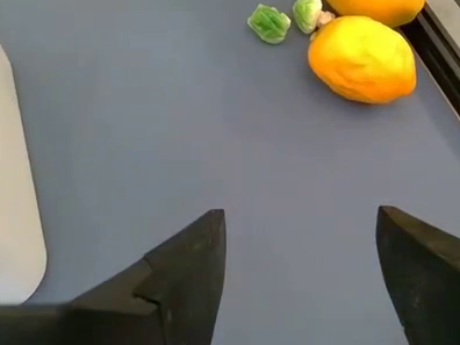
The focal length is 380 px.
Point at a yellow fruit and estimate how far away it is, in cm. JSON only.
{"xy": [359, 55], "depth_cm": 24.6}
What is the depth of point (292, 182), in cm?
25.1
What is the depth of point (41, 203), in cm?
22.1
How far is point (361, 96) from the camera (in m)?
0.264
